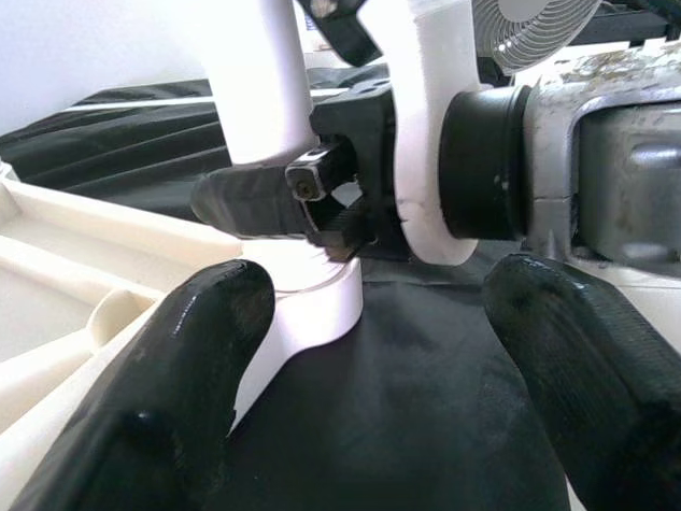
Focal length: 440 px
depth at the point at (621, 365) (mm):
61
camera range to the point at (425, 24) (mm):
95
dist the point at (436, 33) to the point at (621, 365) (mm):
77
